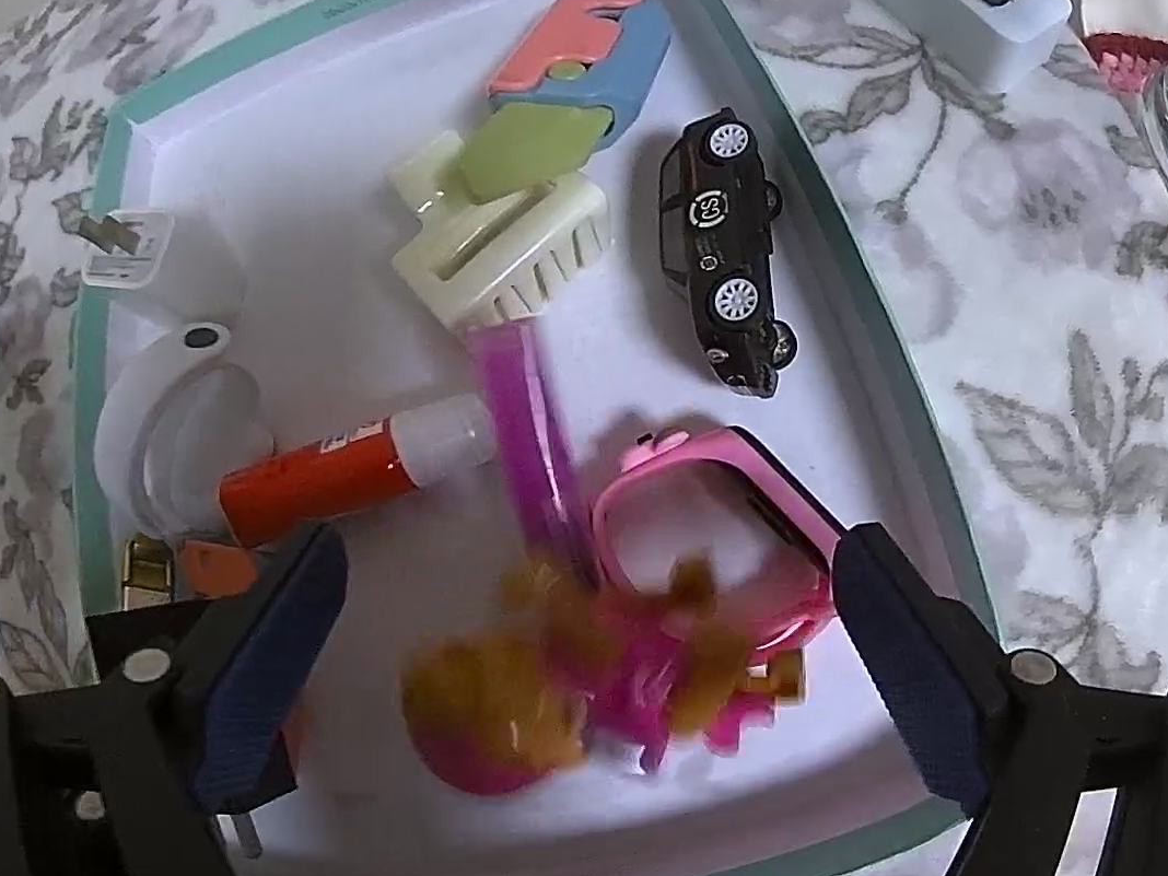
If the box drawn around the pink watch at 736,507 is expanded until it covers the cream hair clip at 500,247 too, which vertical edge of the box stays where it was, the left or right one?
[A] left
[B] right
B
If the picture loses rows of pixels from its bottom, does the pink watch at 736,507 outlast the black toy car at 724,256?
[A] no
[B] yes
A
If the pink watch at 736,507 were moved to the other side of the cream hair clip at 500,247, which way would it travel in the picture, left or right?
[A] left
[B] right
A
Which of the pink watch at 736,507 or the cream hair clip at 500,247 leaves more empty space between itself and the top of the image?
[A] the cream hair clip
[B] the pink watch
B
